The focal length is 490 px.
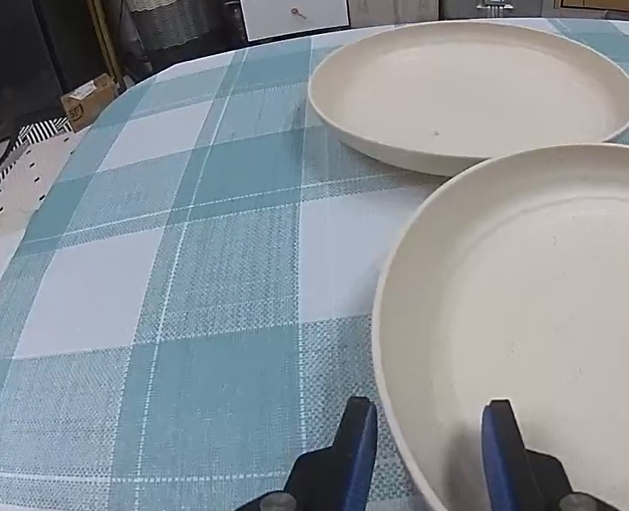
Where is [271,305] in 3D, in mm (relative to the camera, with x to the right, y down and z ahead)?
(-20, 23, 229)

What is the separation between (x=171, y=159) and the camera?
35.6 cm

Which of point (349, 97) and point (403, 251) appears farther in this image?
point (349, 97)

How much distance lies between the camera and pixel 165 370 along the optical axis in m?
0.213

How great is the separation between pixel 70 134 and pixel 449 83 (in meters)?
1.996

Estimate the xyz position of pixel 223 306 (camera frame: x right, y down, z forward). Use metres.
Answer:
(-0.045, 0.024, 0.235)

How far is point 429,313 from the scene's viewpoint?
17.5cm

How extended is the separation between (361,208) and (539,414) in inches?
6.04

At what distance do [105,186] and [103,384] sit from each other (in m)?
0.187

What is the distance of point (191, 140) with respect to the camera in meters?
0.372

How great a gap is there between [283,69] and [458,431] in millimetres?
391

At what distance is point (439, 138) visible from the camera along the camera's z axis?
30.3 centimetres

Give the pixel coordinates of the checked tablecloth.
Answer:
[142, 281]

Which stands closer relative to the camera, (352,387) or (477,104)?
(352,387)

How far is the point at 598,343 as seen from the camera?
0.164 metres

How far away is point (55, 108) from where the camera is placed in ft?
6.782

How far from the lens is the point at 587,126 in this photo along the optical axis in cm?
28.1

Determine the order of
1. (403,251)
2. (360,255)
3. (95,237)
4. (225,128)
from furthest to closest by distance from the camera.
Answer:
(225,128) > (95,237) > (360,255) > (403,251)
